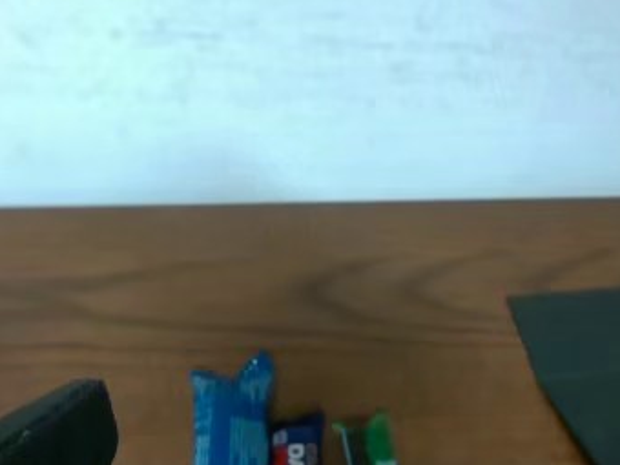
Question: lateral delta fingertips to the blue Eclipse pack at (232,400)
[1] 9.3 cm left
[2] 9.3 cm right
Answer: [1]

Question: Please estimate how far the blue Eclipse pack at (232,400) lies ahead of the gripper tips along its pointing axis.
[1] 21.0 cm
[2] 12.3 cm
[3] 7.2 cm
[4] 4.2 cm
Answer: [1]

